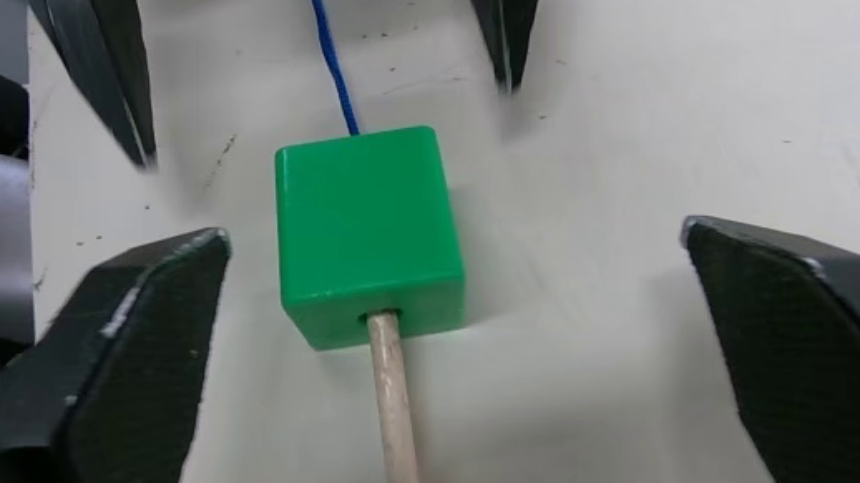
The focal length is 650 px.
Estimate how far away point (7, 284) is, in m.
0.31
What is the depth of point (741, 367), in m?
0.09
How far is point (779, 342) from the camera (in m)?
0.08
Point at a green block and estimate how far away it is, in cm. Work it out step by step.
Location: (367, 234)
Edges: (279, 252), (453, 225)
Size in the image = √((453 − 279)² + (252 − 225)²) = 176 px
True size ≈ 2.8 cm
Depth = focal length × true size / size in the image = 650 × 2.8 / 176 = 10.3 cm
